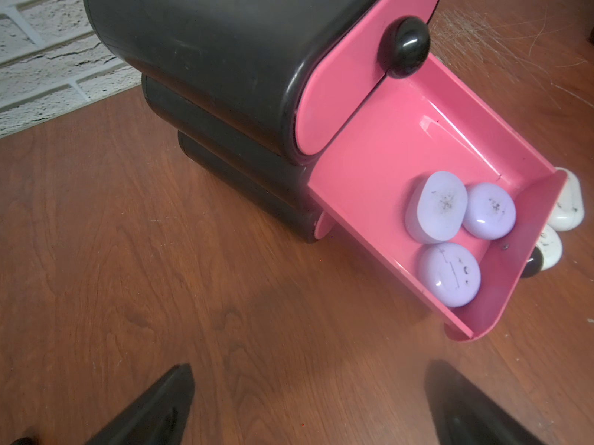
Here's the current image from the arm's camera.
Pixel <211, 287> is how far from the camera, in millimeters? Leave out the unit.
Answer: 270
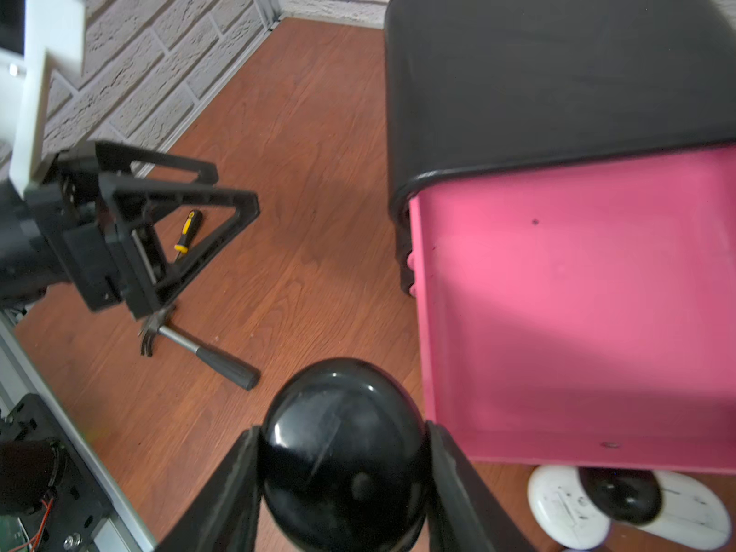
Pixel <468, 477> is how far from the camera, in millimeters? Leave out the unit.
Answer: 77
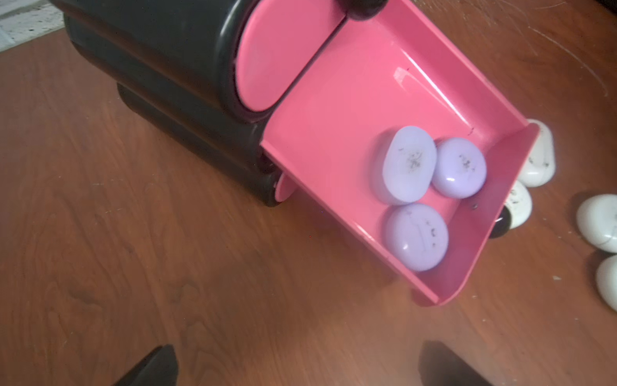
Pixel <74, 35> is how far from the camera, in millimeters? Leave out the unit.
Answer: 201
